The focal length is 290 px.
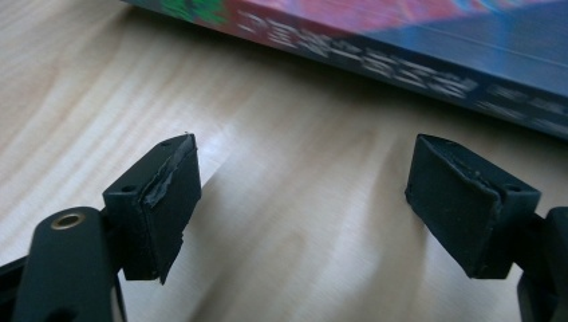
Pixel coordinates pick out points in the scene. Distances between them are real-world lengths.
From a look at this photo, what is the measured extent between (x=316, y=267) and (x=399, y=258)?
2.7cm

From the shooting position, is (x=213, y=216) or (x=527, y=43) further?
(x=213, y=216)

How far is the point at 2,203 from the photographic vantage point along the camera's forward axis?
0.328ft

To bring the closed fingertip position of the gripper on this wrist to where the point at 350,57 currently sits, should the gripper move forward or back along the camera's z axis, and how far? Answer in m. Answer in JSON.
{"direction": "back", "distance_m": 0.027}

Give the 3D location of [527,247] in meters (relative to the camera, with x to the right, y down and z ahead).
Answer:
(0.051, 0.018, 0.061)

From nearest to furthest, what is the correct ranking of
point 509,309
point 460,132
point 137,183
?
point 137,183 → point 509,309 → point 460,132

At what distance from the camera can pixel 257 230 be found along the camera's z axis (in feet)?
0.317

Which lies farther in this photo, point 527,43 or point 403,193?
point 403,193

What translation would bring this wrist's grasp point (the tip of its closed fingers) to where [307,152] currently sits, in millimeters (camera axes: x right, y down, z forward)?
(-1, -5, -3)

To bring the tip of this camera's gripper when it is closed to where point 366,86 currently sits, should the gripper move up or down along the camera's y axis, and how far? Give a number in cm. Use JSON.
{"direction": "up", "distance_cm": 3.3}

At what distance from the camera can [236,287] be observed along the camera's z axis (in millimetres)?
89

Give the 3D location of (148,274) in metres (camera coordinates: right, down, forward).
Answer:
(-0.031, 0.025, 0.065)

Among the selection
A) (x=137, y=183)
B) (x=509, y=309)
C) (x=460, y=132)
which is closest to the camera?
(x=137, y=183)

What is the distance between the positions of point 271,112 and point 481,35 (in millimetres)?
71

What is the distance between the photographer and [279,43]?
92 mm

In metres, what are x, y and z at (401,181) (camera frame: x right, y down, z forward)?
(0.042, 0.007, 0.104)

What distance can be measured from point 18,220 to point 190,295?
66 millimetres

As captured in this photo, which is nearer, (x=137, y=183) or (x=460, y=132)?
(x=137, y=183)

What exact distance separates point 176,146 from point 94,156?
5.0 centimetres

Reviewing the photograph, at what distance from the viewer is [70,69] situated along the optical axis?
125 millimetres

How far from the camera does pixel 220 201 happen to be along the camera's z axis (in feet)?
0.330

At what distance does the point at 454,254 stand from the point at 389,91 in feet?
0.235

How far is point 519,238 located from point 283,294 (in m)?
0.062

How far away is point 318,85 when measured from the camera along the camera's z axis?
0.122 m

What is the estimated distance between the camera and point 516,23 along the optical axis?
0.076m

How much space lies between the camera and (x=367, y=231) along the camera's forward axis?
0.097 metres

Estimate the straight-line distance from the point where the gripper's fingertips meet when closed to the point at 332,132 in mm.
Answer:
16
